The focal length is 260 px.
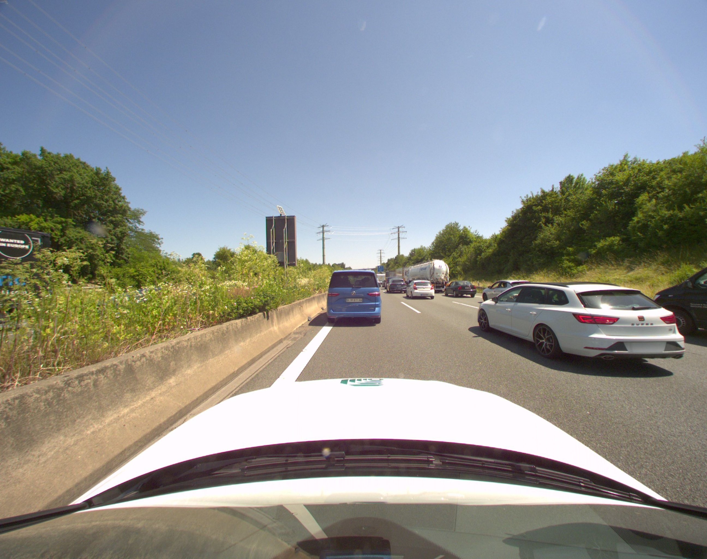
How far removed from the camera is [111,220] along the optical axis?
43220mm

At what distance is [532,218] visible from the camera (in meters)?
33.6

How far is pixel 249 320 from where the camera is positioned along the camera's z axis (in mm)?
5405

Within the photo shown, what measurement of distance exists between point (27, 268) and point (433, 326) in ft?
27.1

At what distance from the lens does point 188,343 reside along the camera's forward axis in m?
3.57

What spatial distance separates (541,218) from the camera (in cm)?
3196

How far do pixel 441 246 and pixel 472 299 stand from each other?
51.5m

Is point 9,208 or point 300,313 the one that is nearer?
point 300,313

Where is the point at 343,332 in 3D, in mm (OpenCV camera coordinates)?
(-441, 1602, 7962)

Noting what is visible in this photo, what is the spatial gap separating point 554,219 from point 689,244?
15.0 meters

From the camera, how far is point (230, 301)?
5.46 meters

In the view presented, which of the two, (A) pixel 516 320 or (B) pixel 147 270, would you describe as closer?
(A) pixel 516 320

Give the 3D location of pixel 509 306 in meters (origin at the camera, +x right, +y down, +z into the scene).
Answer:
(3.60, 0.67, 6.28)

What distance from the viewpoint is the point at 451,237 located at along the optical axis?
62.9m

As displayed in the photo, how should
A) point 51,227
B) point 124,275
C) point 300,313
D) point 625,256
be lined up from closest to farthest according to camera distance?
point 300,313 → point 625,256 → point 124,275 → point 51,227

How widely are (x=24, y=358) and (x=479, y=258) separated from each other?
47.8m

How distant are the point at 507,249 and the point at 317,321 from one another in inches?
1403

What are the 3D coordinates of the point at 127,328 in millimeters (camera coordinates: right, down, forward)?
(-2949, 639, 3373)

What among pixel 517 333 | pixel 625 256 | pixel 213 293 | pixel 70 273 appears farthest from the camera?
pixel 625 256

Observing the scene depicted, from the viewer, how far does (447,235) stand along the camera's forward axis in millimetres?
64358

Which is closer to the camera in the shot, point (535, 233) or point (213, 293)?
point (213, 293)

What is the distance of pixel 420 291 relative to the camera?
20.4m

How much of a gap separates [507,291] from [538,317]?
1523 mm
